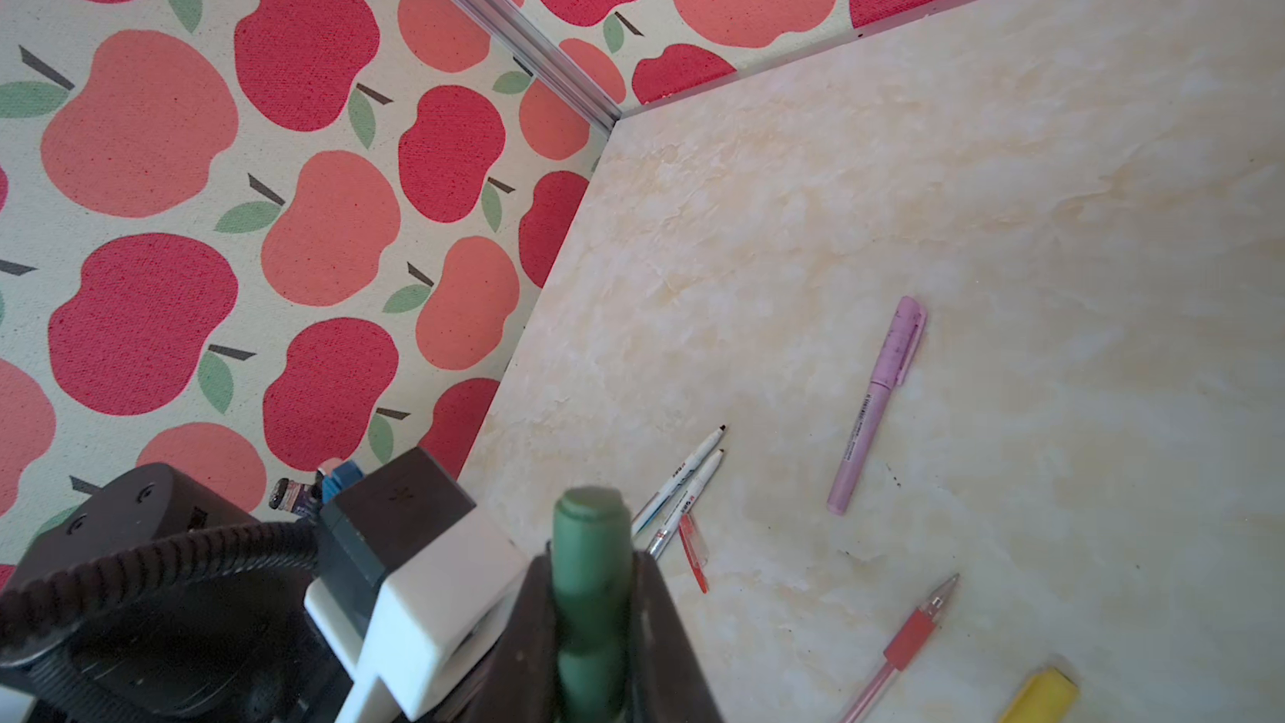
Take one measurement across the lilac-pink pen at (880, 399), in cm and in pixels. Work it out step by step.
True span ≈ 13.5 cm
Edges: (839, 513), (916, 301)
Span in pixels = √((916 - 839)² + (513 - 301)²) = 226 px
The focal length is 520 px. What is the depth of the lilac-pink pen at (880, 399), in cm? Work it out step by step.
Depth = focal length · true span / span in pixels = 520 · 13.5 / 226 = 31.1 cm
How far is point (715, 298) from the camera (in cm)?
48.2
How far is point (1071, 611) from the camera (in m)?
0.232
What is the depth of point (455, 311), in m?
0.742
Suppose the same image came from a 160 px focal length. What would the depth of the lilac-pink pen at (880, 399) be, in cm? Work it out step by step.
Depth = focal length · true span / span in pixels = 160 · 13.5 / 226 = 9.6 cm
